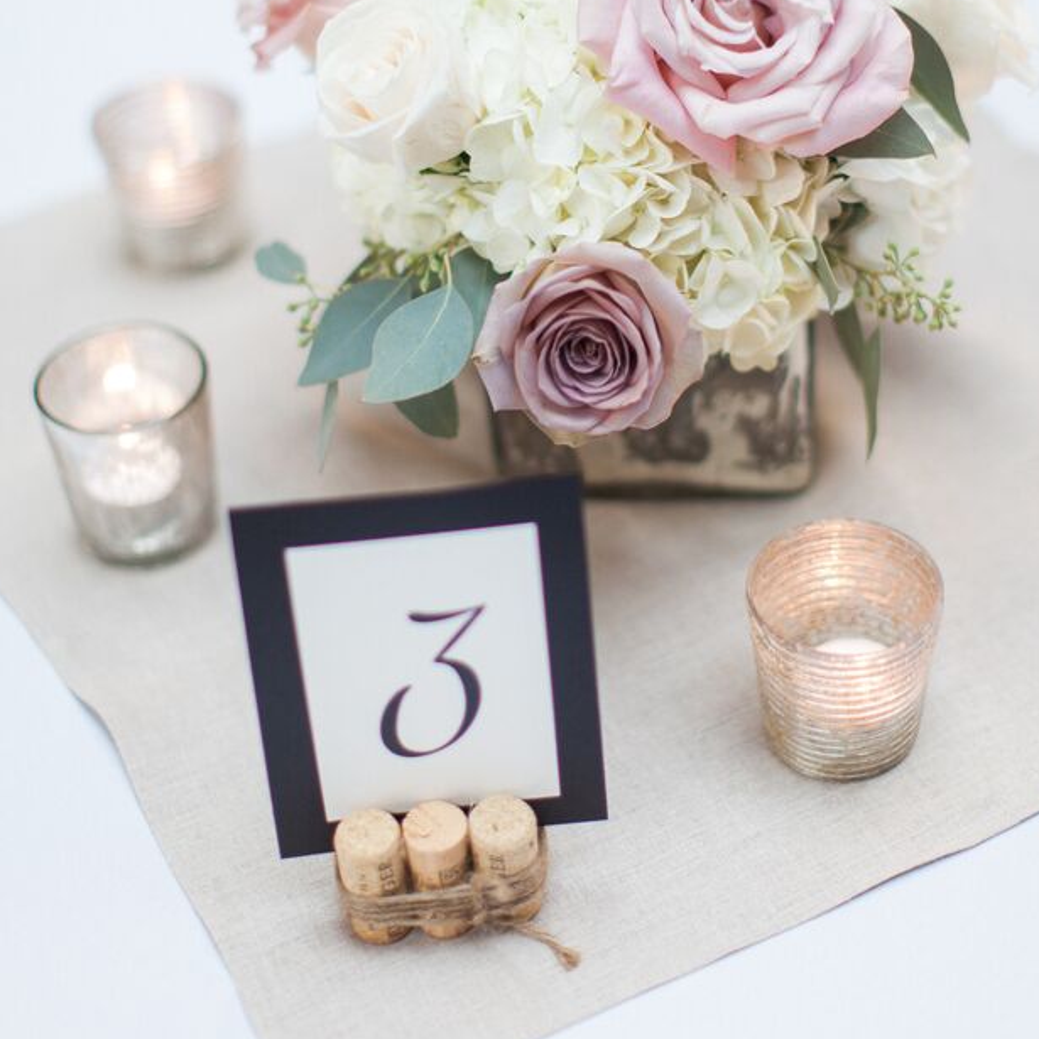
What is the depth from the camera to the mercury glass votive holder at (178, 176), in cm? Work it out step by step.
Edges: (168, 78), (168, 273)
Real size across the view: about 12.1 cm
Apparent size = 273 - 78 = 195 px
Focal length: about 1990 px
Distance from the camera = focal length * real size / apparent size = 1990 * 12.1 / 195 = 123.5 cm
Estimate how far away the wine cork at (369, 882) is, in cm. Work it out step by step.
Edges: (368, 810), (378, 945)
Real size across the view: about 5.5 cm
Apparent size = sqrt((378 - 368)^2 + (945 - 810)^2) = 135 px
Distance from the camera = focal length * real size / apparent size = 1990 * 5.5 / 135 = 81.1 cm
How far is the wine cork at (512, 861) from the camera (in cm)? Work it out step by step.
Edges: (501, 796), (514, 926)
Real size across the view: about 5.3 cm
Apparent size = sqrt((514 - 501)^2 + (926 - 796)^2) = 131 px
Distance from the camera = focal length * real size / apparent size = 1990 * 5.3 / 131 = 80.5 cm
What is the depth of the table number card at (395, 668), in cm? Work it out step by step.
Edges: (282, 504), (323, 855)
Real size across the view: about 14.1 cm
Apparent size = sqrt((323 - 282)^2 + (855 - 504)^2) = 353 px
Distance from the camera = focal length * real size / apparent size = 1990 * 14.1 / 353 = 79.5 cm
